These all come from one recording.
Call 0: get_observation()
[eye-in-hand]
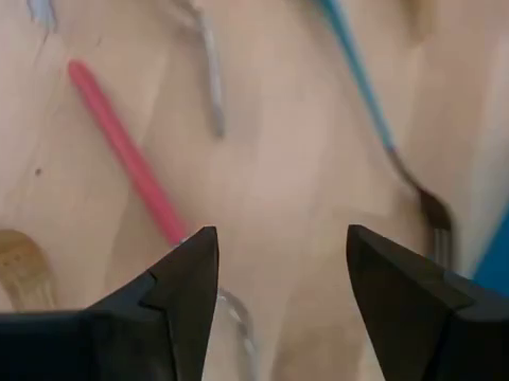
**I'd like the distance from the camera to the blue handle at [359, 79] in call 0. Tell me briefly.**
About 199 mm from the camera.

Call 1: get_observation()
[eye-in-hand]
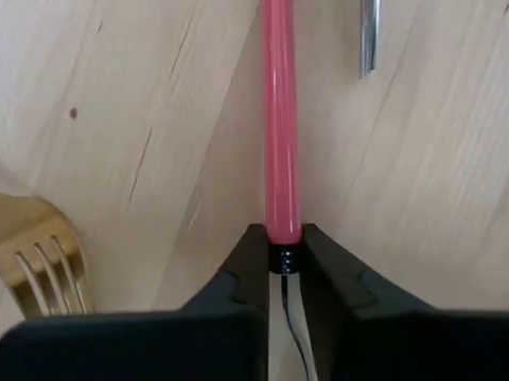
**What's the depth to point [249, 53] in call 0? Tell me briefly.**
Its depth is about 186 mm.

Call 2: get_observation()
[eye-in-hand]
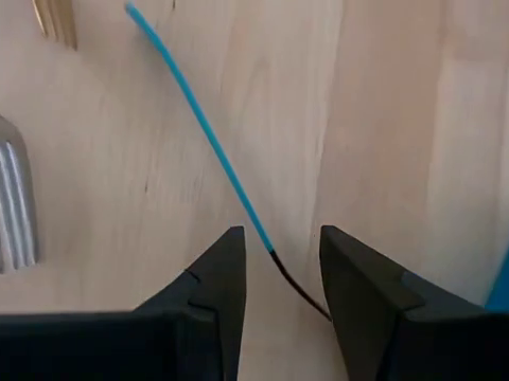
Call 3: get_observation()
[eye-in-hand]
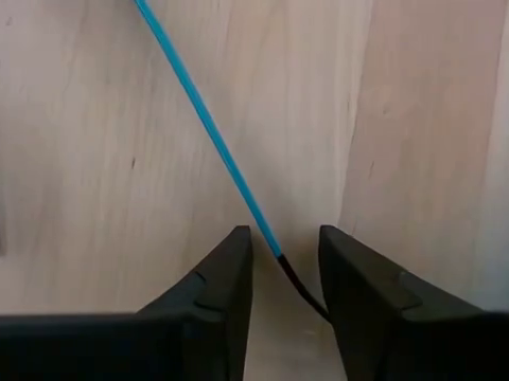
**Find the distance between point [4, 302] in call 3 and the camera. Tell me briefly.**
Roughly 98 mm from the viewpoint.

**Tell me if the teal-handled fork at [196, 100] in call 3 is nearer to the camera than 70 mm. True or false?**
false

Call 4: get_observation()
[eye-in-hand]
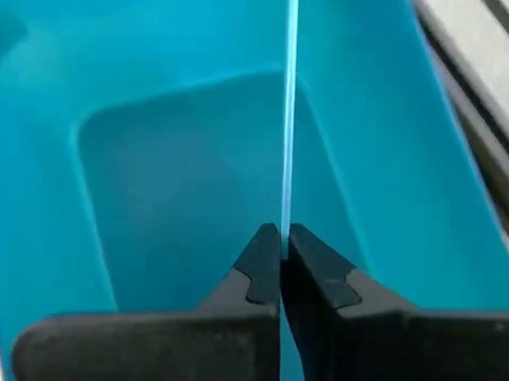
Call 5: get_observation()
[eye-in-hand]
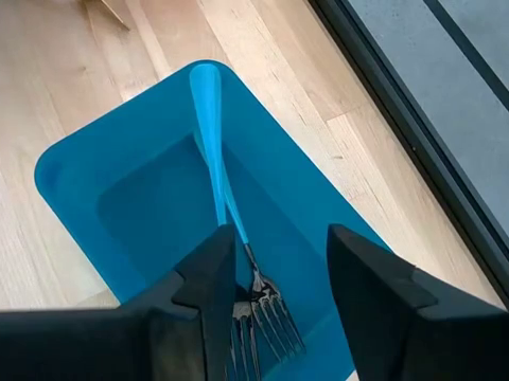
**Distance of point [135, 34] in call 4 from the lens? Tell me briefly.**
The depth is 117 mm.

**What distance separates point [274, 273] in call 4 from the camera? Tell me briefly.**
Close to 73 mm.

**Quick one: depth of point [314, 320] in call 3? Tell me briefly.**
About 106 mm from the camera.

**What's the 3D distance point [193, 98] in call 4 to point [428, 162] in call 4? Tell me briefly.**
That's roughly 101 mm.

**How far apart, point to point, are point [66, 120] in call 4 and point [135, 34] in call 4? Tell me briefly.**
They're about 48 mm apart.

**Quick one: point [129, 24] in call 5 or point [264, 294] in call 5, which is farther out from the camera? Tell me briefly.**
Probably point [129, 24] in call 5.

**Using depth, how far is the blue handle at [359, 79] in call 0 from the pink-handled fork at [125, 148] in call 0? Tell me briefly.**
Looks like 134 mm.

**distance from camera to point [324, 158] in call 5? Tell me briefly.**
About 279 mm.

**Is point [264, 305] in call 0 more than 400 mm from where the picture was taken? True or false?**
false

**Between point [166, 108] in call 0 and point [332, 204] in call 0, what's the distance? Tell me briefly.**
They're about 102 mm apart.

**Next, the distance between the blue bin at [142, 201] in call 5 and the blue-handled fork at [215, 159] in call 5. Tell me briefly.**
Straight line: 68 mm.

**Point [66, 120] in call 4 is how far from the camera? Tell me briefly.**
Roughly 137 mm.

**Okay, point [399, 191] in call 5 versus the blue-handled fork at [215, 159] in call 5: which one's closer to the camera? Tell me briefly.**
The blue-handled fork at [215, 159] in call 5 is closer to the camera.

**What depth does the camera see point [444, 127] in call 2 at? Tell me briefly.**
It's 155 mm away.

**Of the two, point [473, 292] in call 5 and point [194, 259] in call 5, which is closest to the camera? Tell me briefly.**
Pretty sure it's point [194, 259] in call 5.

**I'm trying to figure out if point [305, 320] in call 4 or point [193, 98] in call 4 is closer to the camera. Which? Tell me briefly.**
Point [305, 320] in call 4 is closer to the camera.

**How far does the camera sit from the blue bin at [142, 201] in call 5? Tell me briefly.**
It's 243 mm away.

